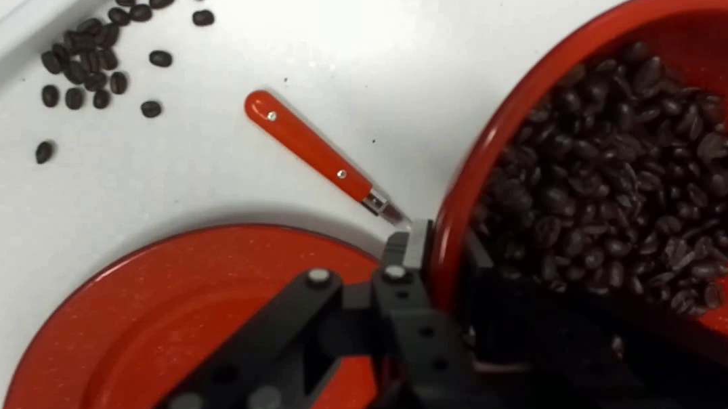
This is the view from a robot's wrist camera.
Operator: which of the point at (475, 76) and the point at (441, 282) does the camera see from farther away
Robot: The point at (475, 76)
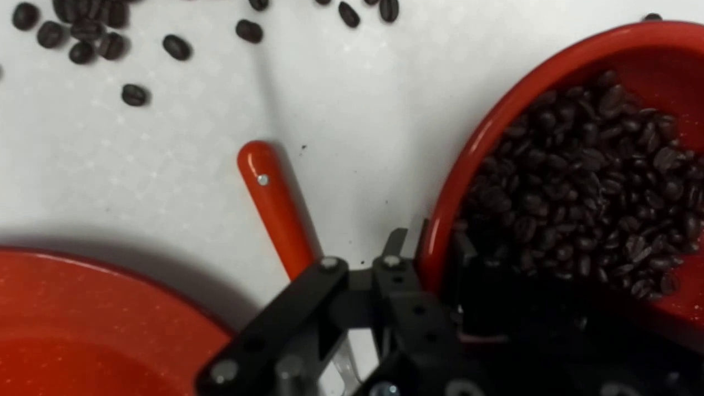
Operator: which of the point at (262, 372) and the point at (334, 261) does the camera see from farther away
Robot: The point at (334, 261)
